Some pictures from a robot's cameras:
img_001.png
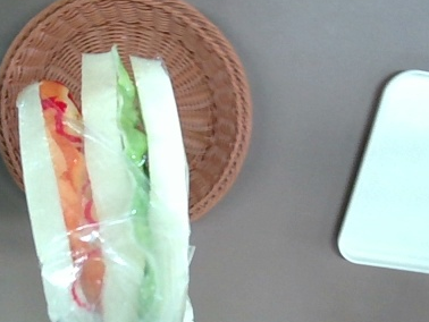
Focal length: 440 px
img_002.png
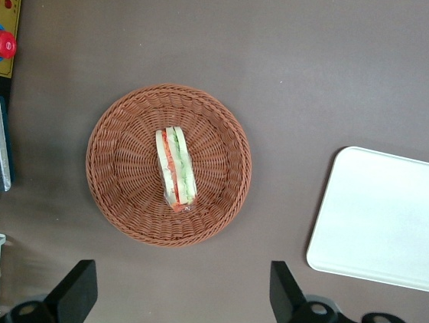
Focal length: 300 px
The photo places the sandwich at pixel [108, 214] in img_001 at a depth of 11.8 cm.
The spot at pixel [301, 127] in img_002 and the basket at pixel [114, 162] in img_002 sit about 36.5 cm from each other.
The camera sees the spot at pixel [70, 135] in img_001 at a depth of 12.5 cm.
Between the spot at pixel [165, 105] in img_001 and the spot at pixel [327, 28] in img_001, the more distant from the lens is the spot at pixel [327, 28] in img_001.
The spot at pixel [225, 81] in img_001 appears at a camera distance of 50.6 cm.
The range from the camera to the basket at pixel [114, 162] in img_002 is 56.1 cm.
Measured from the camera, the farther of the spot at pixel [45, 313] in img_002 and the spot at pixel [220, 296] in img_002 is the spot at pixel [220, 296] in img_002.
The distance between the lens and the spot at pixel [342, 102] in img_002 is 57.1 cm.
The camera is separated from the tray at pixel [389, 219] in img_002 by 61.0 cm.
